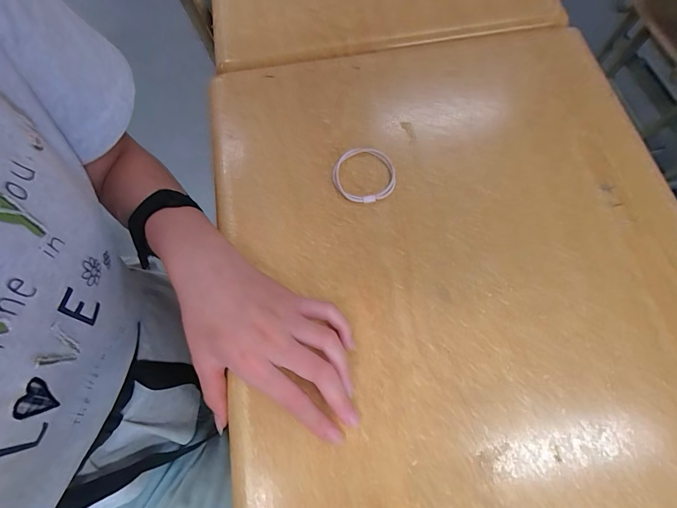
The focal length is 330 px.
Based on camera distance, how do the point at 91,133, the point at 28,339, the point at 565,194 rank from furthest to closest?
the point at 565,194, the point at 91,133, the point at 28,339

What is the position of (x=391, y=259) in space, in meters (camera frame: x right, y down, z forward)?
(0.044, 0.004, 0.277)

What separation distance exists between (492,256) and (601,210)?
0.11 meters

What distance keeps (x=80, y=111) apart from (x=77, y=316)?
15.2cm

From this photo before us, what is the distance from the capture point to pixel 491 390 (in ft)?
0.80

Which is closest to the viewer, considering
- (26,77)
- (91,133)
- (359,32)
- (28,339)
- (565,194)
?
(28,339)

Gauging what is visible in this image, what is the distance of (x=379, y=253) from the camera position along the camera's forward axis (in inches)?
10.99

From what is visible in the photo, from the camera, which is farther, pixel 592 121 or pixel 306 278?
pixel 592 121

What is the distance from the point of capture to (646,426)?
23.4 centimetres

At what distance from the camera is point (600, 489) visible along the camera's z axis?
223 mm

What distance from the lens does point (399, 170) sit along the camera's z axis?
0.30 meters

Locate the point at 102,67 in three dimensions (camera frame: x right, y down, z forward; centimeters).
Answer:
(-18.6, -14.6, 26.3)

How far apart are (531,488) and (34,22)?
1.456 ft

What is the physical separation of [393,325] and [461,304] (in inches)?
2.27

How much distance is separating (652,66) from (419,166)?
122.8cm

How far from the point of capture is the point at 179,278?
0.24m

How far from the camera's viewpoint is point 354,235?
0.935 feet

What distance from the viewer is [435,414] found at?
239mm

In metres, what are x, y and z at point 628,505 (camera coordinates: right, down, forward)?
(0.191, 0.165, 0.220)

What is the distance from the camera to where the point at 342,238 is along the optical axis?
28.4 cm

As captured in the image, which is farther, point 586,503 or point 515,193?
point 515,193

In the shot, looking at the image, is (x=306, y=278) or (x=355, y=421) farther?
(x=306, y=278)

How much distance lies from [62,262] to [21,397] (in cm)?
7.7
